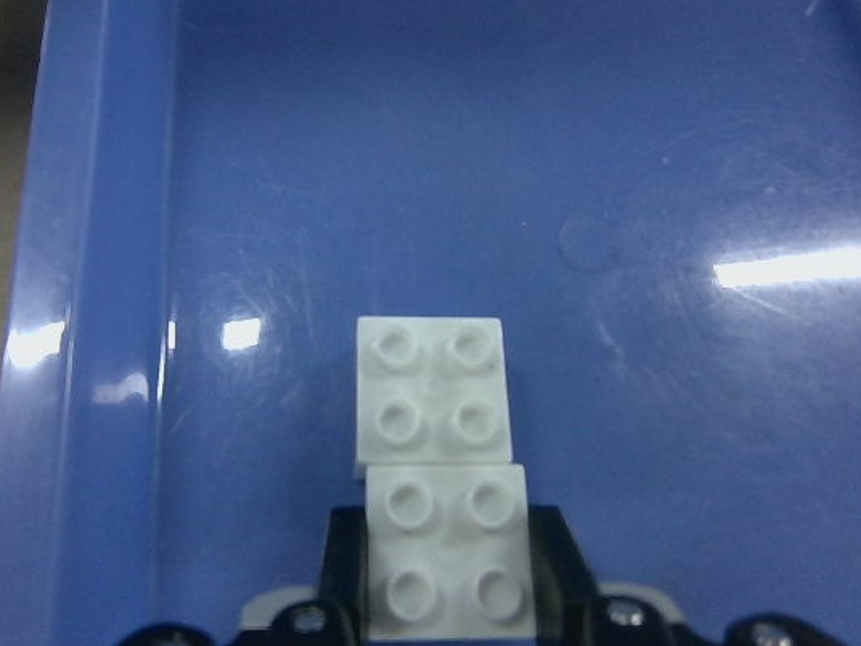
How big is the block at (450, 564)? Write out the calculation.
Real size: about 3.0 cm
Opposite edges: (448, 466), (453, 638)
Size in the image = sqrt((453 - 448)^2 + (638 - 466)^2) = 172 px
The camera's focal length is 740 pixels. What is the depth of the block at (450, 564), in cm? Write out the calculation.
Depth = focal length * real size / size in the image = 740 * 3.0 / 172 = 12.9 cm
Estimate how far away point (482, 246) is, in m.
0.193
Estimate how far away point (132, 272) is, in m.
0.174
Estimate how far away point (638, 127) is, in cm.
21.3
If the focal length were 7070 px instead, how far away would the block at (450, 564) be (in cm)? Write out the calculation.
Depth = focal length * real size / size in the image = 7070 * 3.0 / 172 = 123.3 cm
